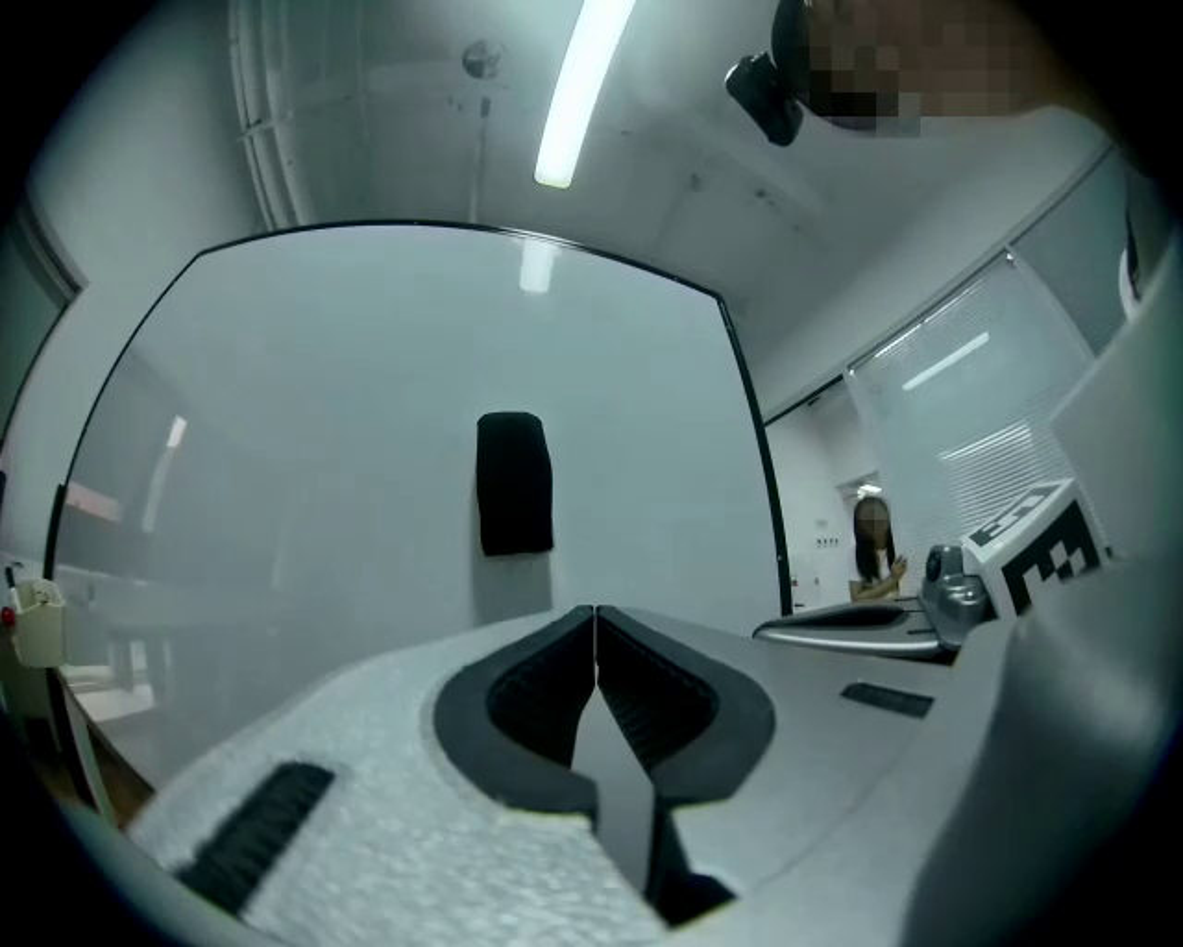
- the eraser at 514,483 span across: 6 cm
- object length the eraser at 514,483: 11 cm
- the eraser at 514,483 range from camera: 20 cm
